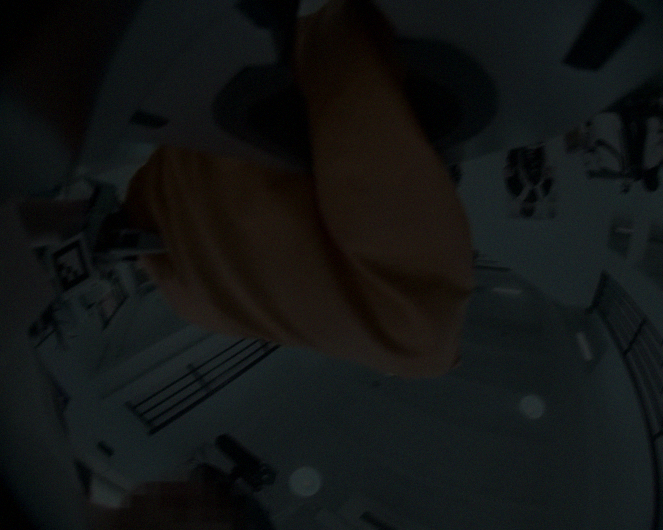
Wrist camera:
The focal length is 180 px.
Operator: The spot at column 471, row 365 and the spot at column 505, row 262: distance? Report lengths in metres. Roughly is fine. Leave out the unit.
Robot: 3.2
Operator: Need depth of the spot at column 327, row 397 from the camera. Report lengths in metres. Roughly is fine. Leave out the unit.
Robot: 4.3
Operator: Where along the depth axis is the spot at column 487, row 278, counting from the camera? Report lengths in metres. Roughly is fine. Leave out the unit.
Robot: 6.1
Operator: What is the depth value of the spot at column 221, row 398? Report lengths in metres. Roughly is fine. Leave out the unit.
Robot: 2.8
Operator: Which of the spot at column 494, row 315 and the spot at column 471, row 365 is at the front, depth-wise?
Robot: spot at column 471, row 365
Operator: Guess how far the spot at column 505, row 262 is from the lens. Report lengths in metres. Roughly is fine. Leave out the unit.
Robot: 2.6
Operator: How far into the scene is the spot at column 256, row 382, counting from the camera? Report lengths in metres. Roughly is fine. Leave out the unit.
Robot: 3.3
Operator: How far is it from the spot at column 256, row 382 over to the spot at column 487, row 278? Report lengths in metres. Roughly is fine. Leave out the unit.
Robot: 8.9
